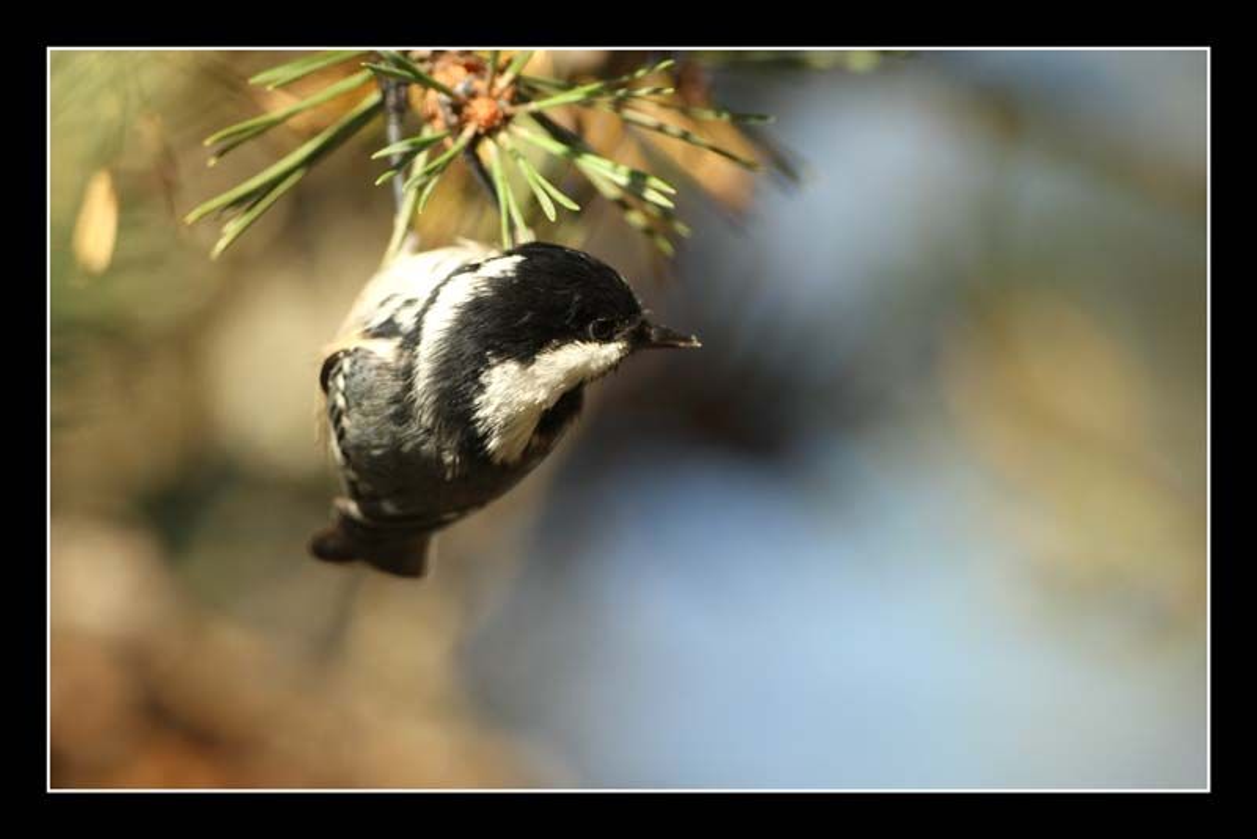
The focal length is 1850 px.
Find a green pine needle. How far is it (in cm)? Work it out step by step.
Position in the image: (283, 173)
Edges: (189, 223), (379, 99)
Span in the image = sqrt((379 - 189)^2 + (223 - 99)^2) = 227 px
Real span: about 3.5 cm
Distance from the camera = focal length * real span / span in the image = 1850 * 3.5 / 227 = 28.5 cm
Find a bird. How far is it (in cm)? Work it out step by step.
Position in the image: (464, 385)
Edges: (310, 542), (593, 256)
Span in the image = sqrt((593 - 310)^2 + (542 - 256)^2) = 402 px
Real span: about 7.1 cm
Distance from the camera = focal length * real span / span in the image = 1850 * 7.1 / 402 = 32.7 cm
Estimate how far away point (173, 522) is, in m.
0.445
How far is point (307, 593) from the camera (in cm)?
47.8
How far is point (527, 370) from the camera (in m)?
0.317
